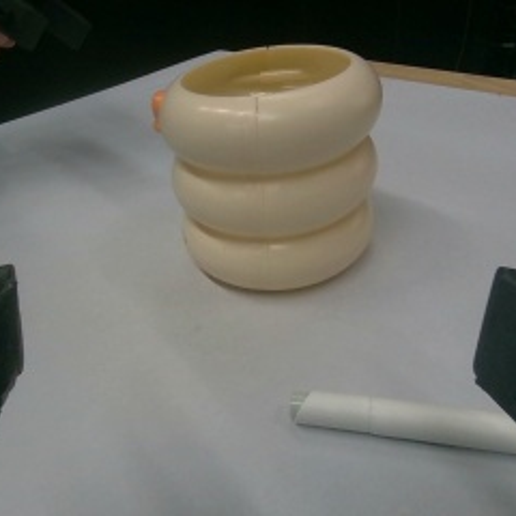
- If something struck the white pen-like tube on its right as seen in the photo, would the white pen-like tube move toward the edge or the middle of the frame?
A. the middle
B. the edge
- A
- Turning the image 90 degrees clockwise, in which half would the white pen-like tube land, bottom or top?
A. bottom
B. top
- A
